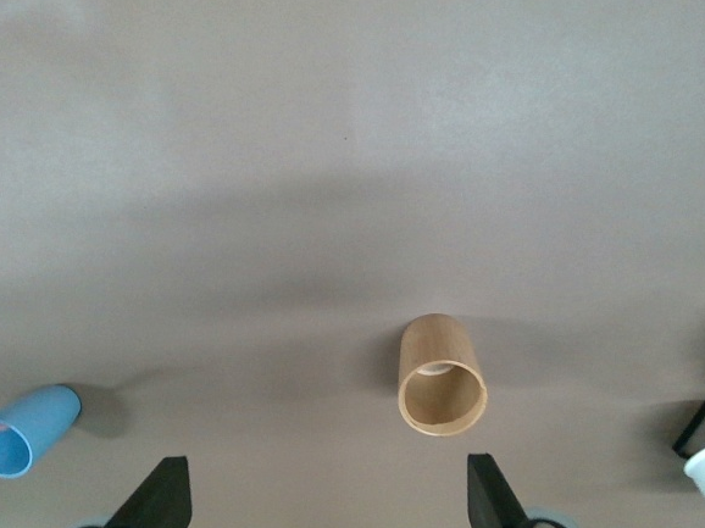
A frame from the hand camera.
- the brown cup at (442, 376) distance (gripper tips): 38.8 cm
